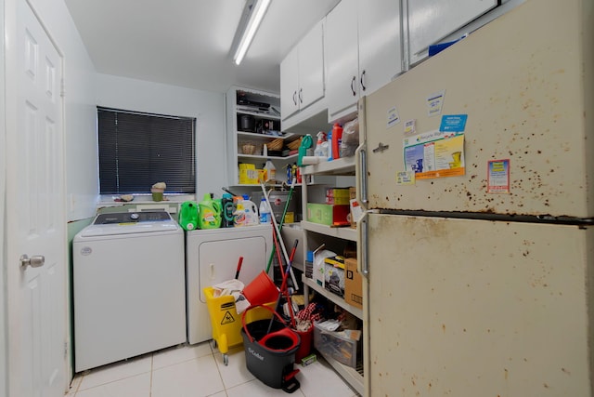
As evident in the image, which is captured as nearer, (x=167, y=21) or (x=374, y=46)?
(x=374, y=46)

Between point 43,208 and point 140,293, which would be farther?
point 140,293

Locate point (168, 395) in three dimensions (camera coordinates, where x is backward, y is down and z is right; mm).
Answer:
(-1504, 1183, -773)

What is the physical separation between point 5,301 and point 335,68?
214 cm

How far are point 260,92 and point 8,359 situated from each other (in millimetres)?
3236

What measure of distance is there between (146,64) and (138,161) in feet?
3.66

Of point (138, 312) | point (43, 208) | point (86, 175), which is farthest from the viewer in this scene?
point (86, 175)

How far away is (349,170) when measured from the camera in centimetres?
175

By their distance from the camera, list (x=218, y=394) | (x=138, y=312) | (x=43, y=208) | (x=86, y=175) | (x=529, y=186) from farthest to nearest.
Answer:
1. (x=86, y=175)
2. (x=138, y=312)
3. (x=218, y=394)
4. (x=43, y=208)
5. (x=529, y=186)

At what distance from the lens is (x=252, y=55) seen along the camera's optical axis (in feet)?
8.34

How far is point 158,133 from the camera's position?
3.23m

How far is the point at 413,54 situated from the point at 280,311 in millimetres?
2071

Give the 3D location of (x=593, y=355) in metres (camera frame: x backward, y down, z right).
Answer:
(-0.52, 0.33, 0.62)

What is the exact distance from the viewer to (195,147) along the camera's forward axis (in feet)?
11.2

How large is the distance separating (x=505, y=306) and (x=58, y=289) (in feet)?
6.75

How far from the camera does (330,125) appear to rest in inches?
103

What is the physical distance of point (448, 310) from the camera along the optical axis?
31.4 inches

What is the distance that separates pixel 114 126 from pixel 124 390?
2722 mm

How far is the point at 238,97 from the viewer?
133 inches

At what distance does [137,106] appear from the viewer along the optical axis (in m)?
3.05

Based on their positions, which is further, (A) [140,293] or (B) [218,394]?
(A) [140,293]

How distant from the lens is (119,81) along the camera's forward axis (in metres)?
2.95

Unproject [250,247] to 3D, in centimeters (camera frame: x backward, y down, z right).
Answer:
(-227, 45, -42)
